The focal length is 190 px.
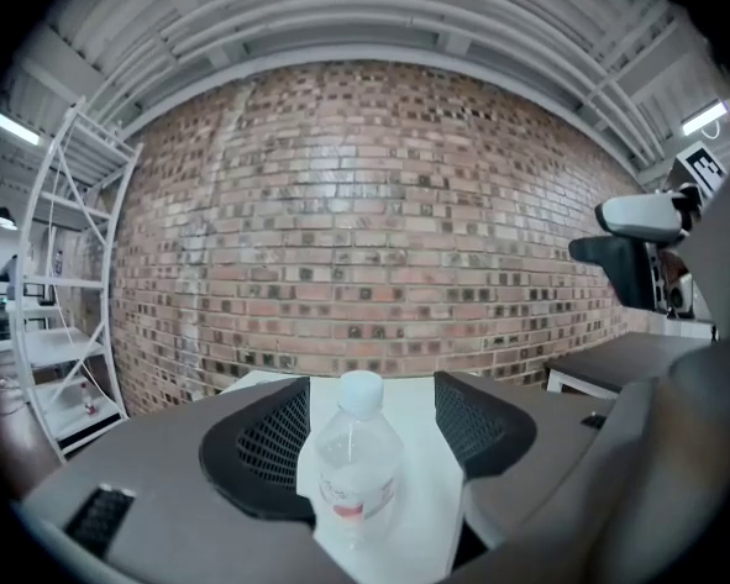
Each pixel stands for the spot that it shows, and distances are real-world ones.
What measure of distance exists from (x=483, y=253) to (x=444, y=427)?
69.0 cm

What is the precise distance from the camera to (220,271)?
601 mm

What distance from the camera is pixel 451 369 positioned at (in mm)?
605

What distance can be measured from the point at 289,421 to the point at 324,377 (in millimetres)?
584

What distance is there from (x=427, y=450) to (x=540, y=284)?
2.545 ft

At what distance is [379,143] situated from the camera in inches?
23.90

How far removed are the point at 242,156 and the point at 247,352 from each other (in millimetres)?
805

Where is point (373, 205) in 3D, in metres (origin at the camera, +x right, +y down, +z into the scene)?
(0.029, -0.301, 0.606)

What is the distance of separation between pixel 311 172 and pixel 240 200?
0.995 feet

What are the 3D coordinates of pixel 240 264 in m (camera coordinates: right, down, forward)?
(-0.453, -0.094, 0.602)

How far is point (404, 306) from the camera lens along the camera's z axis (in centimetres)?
60.6

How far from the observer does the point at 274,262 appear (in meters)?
0.603

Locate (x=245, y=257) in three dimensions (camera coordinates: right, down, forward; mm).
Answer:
(-433, -121, 602)

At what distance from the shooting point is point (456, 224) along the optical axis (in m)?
0.607

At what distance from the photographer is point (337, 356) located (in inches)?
23.78

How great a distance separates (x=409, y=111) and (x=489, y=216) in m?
0.593

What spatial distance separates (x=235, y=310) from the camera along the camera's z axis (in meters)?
0.601

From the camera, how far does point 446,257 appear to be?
607mm
